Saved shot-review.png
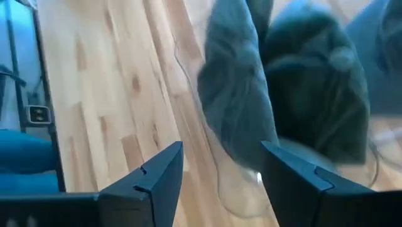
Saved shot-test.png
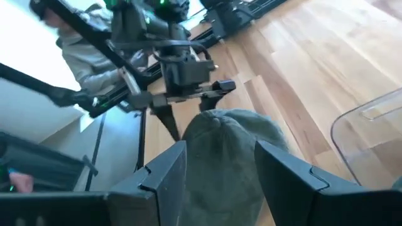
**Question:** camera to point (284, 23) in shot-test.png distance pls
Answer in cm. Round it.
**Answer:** 54

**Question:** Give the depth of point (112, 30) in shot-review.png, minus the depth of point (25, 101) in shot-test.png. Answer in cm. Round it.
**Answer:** -205

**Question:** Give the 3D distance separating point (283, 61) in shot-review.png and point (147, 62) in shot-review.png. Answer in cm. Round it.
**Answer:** 31

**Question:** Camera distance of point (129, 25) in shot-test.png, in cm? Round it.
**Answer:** 28

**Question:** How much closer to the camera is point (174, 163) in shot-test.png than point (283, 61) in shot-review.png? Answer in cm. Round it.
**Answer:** 11

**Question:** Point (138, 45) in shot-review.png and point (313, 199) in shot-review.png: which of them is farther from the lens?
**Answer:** point (138, 45) in shot-review.png

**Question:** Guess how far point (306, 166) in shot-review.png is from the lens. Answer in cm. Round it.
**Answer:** 7

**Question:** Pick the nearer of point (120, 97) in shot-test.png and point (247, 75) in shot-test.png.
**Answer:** point (247, 75) in shot-test.png

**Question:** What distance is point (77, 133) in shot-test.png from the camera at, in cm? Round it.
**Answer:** 274

